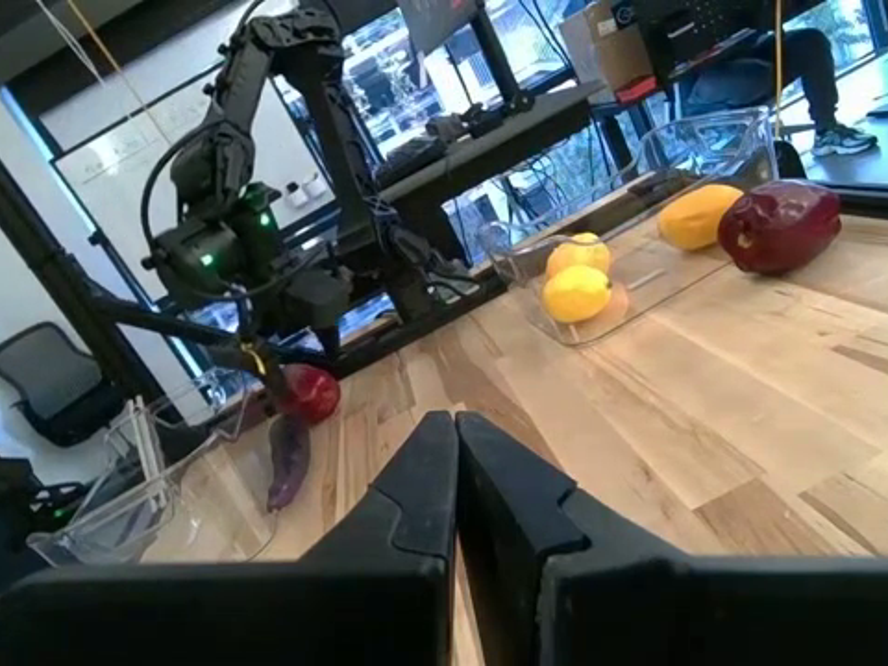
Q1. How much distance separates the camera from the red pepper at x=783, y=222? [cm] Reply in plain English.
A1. The red pepper at x=783, y=222 has a depth from the camera of 44.7 cm.

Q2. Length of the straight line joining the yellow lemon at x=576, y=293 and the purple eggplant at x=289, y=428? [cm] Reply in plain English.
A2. The distance from the yellow lemon at x=576, y=293 to the purple eggplant at x=289, y=428 is 32.9 cm.

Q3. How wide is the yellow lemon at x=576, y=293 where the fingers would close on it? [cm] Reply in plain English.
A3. The width of the yellow lemon at x=576, y=293 is 6.1 cm.

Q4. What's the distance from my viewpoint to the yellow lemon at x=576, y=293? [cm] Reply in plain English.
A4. The distance between the lens and the yellow lemon at x=576, y=293 is 53.8 cm.

